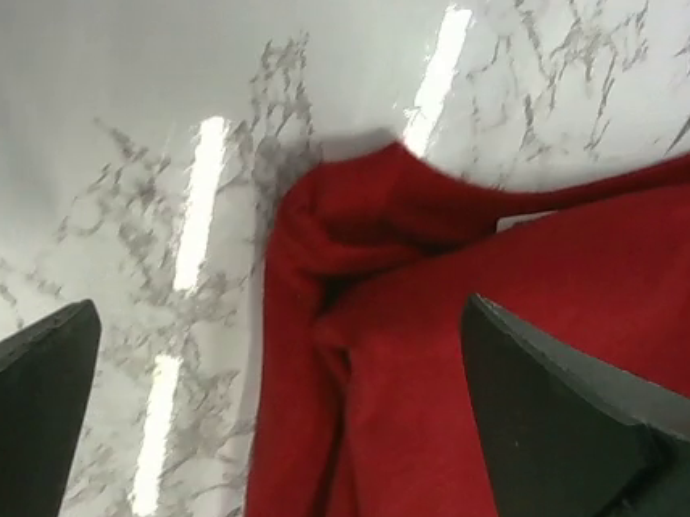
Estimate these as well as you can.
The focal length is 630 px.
what's the forward distance to the red cloth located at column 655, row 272 from the fingertips along the tool axis
A: 3.7 inches B: 1.7 inches
Answer: B
Before grasping the red cloth, should you move the gripper right?
A: No B: Yes
Answer: B
